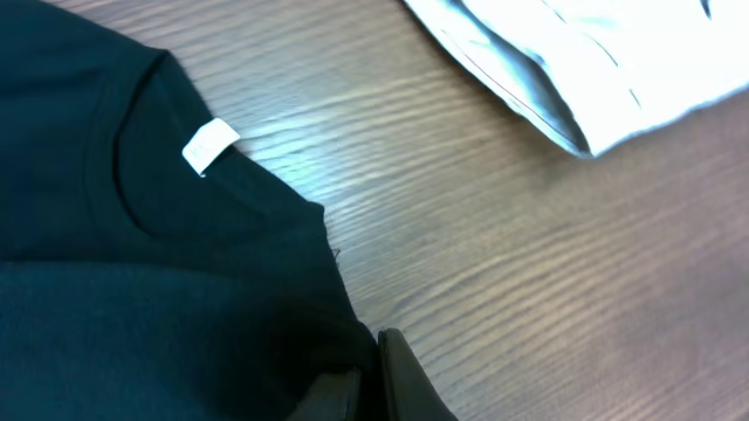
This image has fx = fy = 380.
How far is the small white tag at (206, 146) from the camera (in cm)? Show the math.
Actual size: about 3.9 cm
Edge pixels: (190, 164), (228, 124)
Apparent size = sqrt((228 - 190)^2 + (164 - 124)^2) = 55 px
Distance from the camera = focal length * actual size / apparent size = 380 * 3.9 / 55 = 26.9 cm
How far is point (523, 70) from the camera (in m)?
0.268
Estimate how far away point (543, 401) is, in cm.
29.9
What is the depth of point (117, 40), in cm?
27.0
